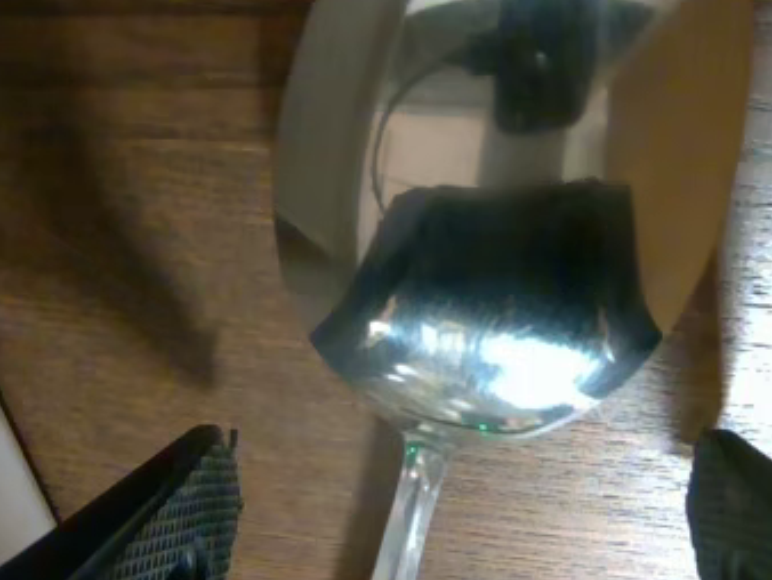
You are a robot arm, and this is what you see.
1. From where the fingers are now, what move reaches the metal spoon? Give all three directions.
0.006m to the right, 0.050m up, 0.010m back.
